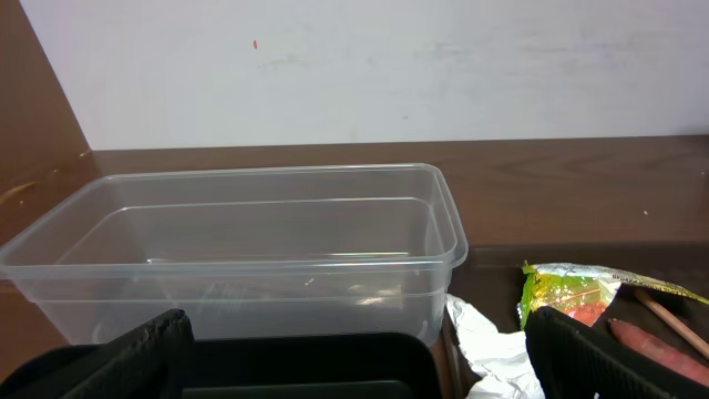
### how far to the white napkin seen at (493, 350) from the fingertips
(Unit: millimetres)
I estimate 197 mm.

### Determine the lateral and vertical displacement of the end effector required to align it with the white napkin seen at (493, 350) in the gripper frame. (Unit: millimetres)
Move the gripper 96 mm to the right and 133 mm down.

